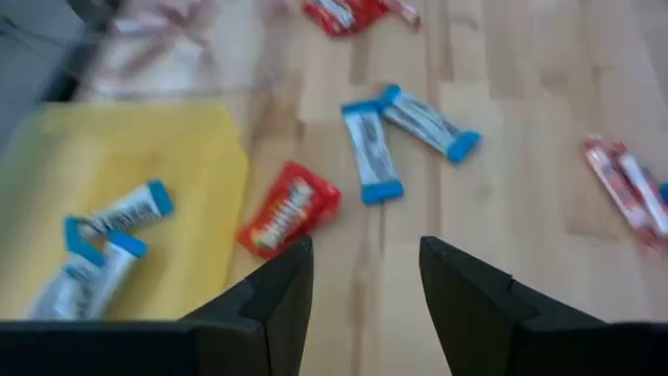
Prompt: What is the direct line distance between the yellow bin at (x=89, y=149) and the red packet at (x=303, y=202) (cm)?
Response: 22.5 cm

Prompt: Give an estimate of the overall length of the red packet at (x=303, y=202). Use cm.
Response: 7.7 cm

Prompt: distance camera the yellow bin
Use cm.
Response: 32.4 cm

Prompt: the depth at the red packet at (x=303, y=202) (cm)?
Response: 26.9 cm

